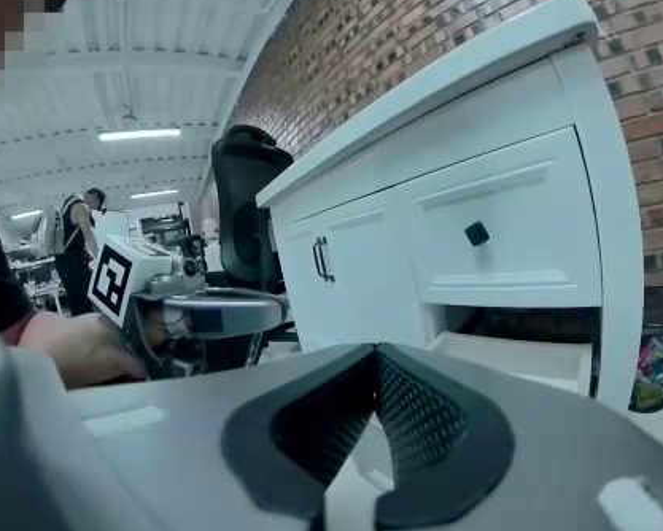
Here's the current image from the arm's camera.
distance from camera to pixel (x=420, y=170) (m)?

0.345 m

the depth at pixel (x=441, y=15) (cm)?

50.6 cm

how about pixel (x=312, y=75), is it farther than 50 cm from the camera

Yes

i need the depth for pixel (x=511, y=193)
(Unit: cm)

23.7 cm

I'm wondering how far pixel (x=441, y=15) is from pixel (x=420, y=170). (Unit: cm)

76.8 cm

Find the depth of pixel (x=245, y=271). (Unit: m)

1.053 m

